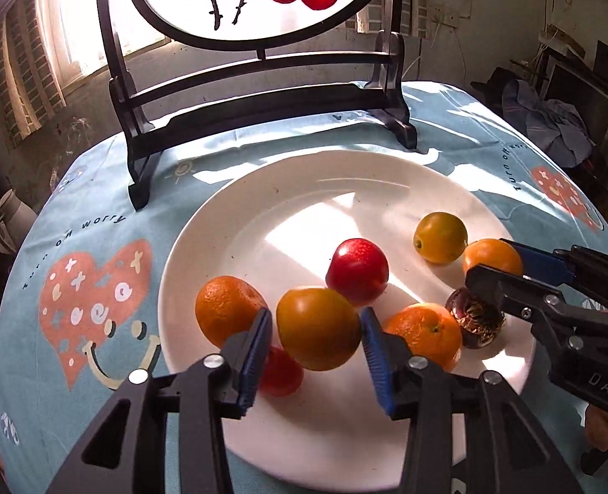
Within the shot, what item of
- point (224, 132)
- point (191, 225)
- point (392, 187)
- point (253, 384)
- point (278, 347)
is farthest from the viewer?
point (224, 132)

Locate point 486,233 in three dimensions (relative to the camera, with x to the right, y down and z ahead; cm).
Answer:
(14.9, -1.1, 17.2)

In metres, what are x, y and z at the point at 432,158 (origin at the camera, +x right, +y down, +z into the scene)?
(0.158, -0.109, 0.277)

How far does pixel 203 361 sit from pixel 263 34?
307 mm

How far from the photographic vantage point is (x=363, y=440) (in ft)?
0.354

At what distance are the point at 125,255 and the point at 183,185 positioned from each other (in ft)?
0.330

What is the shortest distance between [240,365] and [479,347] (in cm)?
13.9

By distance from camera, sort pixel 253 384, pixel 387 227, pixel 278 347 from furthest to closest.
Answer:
pixel 387 227 → pixel 278 347 → pixel 253 384

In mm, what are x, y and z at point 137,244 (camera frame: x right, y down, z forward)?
(-155, -2, 204)

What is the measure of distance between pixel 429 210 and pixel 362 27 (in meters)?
0.675

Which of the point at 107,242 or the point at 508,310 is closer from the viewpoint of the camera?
the point at 508,310

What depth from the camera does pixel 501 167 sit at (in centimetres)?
25.3

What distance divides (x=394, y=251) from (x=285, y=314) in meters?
0.117

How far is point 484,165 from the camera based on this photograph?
256mm

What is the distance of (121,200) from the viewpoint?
25.5cm

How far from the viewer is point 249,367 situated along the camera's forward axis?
79 millimetres

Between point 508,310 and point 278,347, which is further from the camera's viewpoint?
point 278,347

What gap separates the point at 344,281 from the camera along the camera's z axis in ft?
0.465

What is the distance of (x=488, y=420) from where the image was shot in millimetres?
44

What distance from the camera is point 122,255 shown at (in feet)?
0.651

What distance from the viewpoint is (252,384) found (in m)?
0.077

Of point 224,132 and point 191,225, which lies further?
point 224,132

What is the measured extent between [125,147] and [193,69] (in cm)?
53.0
